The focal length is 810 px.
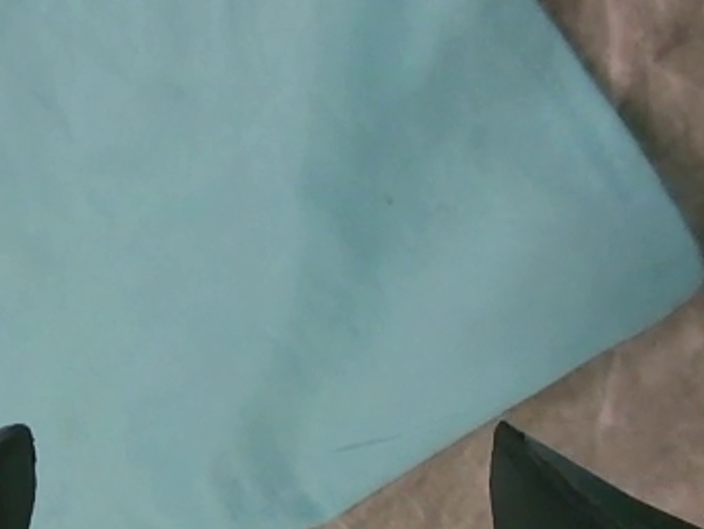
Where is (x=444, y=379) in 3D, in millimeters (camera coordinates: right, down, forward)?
(29, 36, 254)

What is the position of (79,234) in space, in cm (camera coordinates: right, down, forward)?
(-10.7, -1.2, 31.4)

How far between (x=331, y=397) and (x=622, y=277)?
99mm

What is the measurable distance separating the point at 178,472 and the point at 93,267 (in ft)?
0.28

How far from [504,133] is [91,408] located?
190 mm

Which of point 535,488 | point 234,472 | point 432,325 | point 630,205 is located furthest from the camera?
point 234,472

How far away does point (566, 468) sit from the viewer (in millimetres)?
120

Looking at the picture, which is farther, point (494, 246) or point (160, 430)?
point (160, 430)

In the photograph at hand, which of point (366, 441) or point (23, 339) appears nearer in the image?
point (366, 441)

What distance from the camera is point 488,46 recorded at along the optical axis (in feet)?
0.81

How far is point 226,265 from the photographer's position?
0.940ft

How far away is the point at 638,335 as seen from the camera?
0.23 m

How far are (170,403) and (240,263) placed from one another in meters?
0.06

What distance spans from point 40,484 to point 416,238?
7.75 inches

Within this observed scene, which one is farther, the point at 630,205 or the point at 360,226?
the point at 360,226

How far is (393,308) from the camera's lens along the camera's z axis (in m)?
0.26

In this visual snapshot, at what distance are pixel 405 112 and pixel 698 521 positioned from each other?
0.15 metres

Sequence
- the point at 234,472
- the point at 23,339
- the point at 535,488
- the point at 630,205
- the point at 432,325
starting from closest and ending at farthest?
the point at 535,488 → the point at 630,205 → the point at 432,325 → the point at 234,472 → the point at 23,339

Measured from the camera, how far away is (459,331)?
25.2cm

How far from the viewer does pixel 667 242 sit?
8.96 inches

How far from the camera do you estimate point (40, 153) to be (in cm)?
32.1

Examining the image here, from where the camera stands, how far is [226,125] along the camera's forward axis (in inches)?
11.21

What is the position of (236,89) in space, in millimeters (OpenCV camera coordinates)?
(-40, -59, 283)
